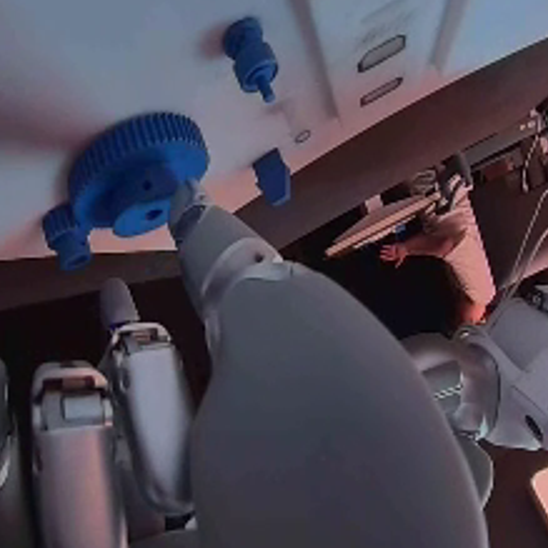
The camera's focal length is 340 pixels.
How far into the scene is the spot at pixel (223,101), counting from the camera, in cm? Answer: Somewhere near 13.3 centimetres.
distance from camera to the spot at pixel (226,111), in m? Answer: Estimated at 0.142 metres.
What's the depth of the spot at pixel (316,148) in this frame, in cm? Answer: Estimated at 23.7 centimetres.
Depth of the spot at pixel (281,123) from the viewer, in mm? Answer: I'd estimate 179 millimetres.
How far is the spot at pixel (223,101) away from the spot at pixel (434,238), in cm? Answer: ~188.9 centimetres
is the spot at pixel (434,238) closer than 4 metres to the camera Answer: yes
